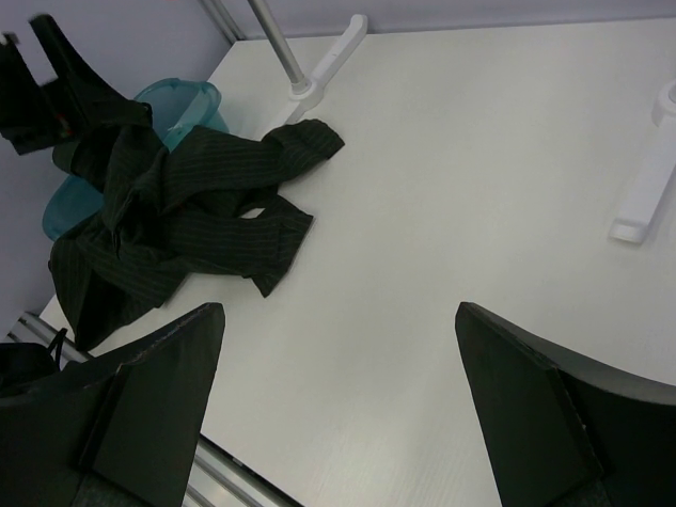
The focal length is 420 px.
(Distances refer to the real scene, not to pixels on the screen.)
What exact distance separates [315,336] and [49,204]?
22.68 inches

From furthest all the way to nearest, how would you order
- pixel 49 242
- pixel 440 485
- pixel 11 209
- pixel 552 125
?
pixel 49 242 > pixel 11 209 > pixel 552 125 > pixel 440 485

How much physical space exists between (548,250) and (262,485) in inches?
15.70

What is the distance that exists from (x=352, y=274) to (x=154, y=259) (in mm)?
290

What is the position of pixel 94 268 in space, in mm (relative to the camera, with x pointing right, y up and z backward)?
(-355, -22, -608)

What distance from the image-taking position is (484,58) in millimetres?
617

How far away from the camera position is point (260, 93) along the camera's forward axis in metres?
0.807

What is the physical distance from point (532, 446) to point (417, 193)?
47.4 centimetres

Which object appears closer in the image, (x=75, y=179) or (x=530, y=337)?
(x=530, y=337)

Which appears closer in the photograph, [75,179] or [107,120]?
[107,120]

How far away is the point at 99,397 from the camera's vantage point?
7.6cm

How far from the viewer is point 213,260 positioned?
23.17 inches

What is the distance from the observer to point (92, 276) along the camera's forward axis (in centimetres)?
61.3

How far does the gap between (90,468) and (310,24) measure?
921 millimetres

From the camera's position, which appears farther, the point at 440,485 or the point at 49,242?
the point at 49,242

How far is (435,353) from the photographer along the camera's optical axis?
0.437 meters

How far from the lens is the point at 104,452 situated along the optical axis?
0.252 feet

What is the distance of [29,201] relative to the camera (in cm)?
73.5

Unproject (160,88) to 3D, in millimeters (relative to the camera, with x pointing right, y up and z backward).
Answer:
(-344, 321, -812)

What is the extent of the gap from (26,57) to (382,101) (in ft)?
1.912

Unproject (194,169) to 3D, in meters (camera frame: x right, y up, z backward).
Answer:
(-0.213, 0.125, -0.624)

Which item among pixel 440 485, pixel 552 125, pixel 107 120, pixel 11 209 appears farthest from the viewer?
pixel 11 209

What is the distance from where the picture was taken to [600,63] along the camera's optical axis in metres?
0.530
